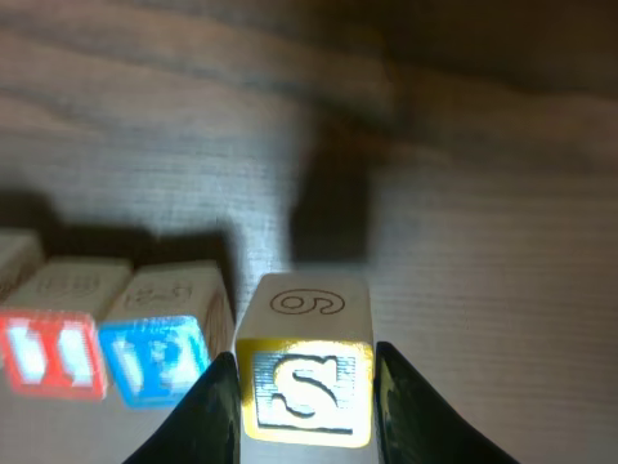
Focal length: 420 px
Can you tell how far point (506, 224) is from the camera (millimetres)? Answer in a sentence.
The distance from the camera to point (506, 224) is 130 millimetres.
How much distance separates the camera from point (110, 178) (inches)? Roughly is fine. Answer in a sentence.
The distance between the lens and point (110, 178) is 5 inches.
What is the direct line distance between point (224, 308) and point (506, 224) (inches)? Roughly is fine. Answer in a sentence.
The distance of point (224, 308) from point (506, 224) is about 4 inches.
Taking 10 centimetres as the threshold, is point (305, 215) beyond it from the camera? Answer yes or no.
yes
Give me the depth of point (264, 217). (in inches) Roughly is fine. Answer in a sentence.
The camera sees point (264, 217) at a depth of 5 inches.
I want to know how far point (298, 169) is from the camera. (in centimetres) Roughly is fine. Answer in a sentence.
In camera coordinates, point (298, 169) has a depth of 12 centimetres.
